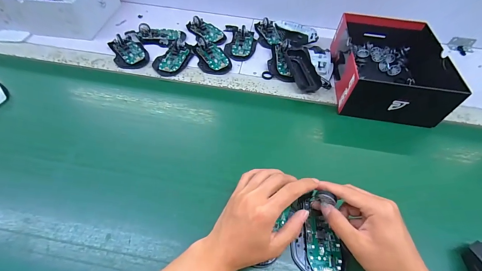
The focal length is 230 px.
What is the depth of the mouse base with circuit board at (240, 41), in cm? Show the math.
Edges: (243, 24), (243, 61)
Actual size ≈ 9.1 cm
Size in the image = 61 - 24 = 37 px
Distance from the camera = focal length · actual size / size in the image = 230 · 9.1 / 37 = 56.6 cm
